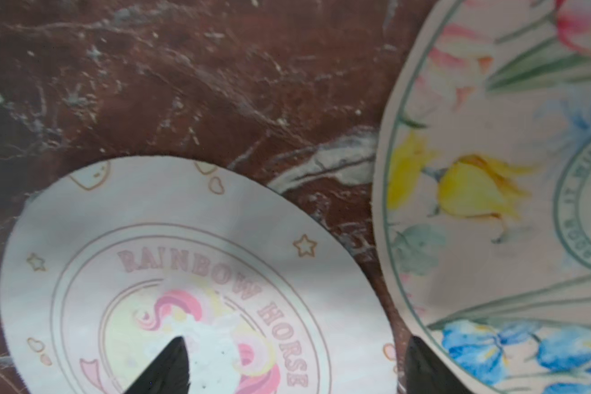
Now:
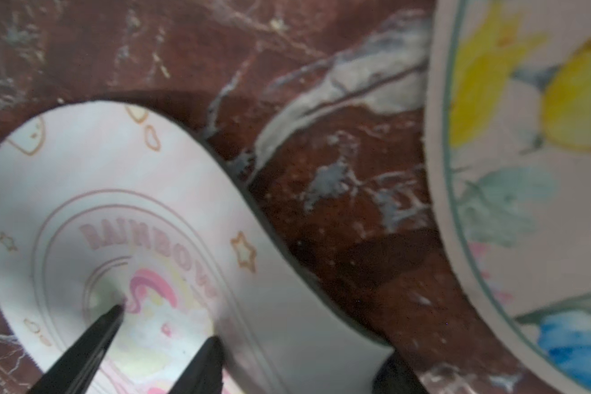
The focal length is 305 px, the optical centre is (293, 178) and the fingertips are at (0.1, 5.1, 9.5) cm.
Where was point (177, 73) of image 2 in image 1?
[205, 143]
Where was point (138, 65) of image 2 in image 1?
[175, 133]
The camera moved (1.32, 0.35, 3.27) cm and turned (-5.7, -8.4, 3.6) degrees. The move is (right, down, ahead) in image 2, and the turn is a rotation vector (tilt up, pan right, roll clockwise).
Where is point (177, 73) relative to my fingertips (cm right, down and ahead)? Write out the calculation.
In image 1: (205, 143)
Lens distortion: small
Corrected for the turn = (205, 143) rotated by (5.7, 8.4, -3.6) degrees = (248, 118)
Shift in x = 248 − 177 = 71 px
Pixels from centre = 248 − 293 = -45 px
Depth = (focal length × move right − pixels from centre × move ahead) / shift = (305 × 1.32 − (-45) × 3.27) / 71 = (402.6 − (-147.15)) / 71 = 549.75 / 71 = 7.7 cm
Right of the camera ≈ -3.0 cm
Down from the camera ≈ -2.5 cm
Offset = (right, down, depth) − fingertips = (-3.0, -2.5, 7.7) − (0.1, 5.1, 9.5) = (-3.1, -7.6, -1.8) cm
Between the fingers? no
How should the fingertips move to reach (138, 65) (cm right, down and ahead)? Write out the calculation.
In image 1: (175, 133)
Lens distortion: small
Corrected for the turn = (175, 133) rotated by (5.7, 8.4, -3.6) degrees = (219, 110)
Shift in x = 219 − 138 = 81 px
Pixels from centre = 219 − 293 = -74 px
Depth = (focal length × move right − pixels from centre × move ahead) / shift = (305 × 1.32 − (-74) × 3.27) / 81 = (402.6 − (-241.98)) / 81 = 644.58 / 81 = 8.0 cm
Right of the camera ≈ -4.0 cm
Down from the camera ≈ -2.8 cm
Offset = (right, down, depth) − fingertips = (-4.0, -2.8, 8.0) − (0.1, 5.1, 9.5) = (-4.1, -7.9, -1.5) cm
Between the fingers? no
